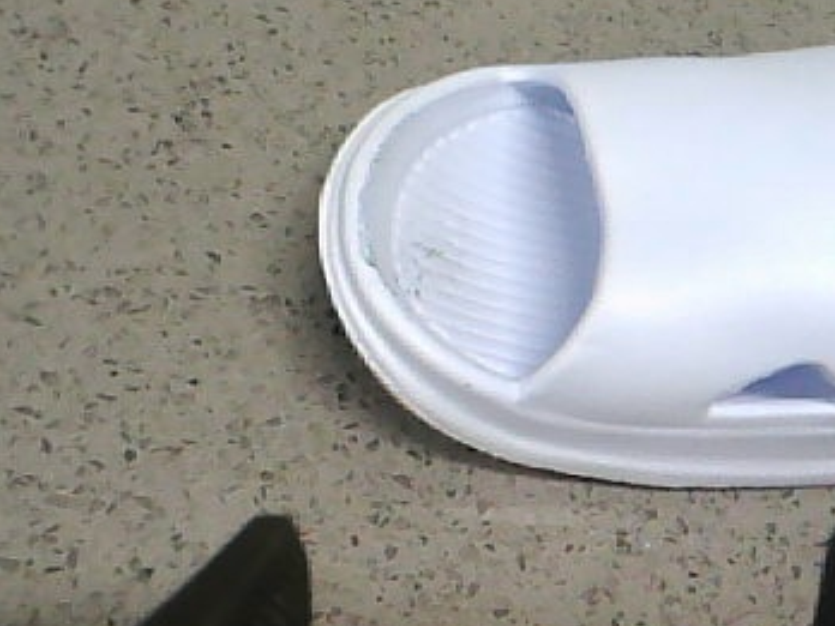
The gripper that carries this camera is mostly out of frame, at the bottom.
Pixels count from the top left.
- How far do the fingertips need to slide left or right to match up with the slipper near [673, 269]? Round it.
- Probably 2 cm to the right.
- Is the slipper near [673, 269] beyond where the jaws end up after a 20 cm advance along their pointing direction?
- no
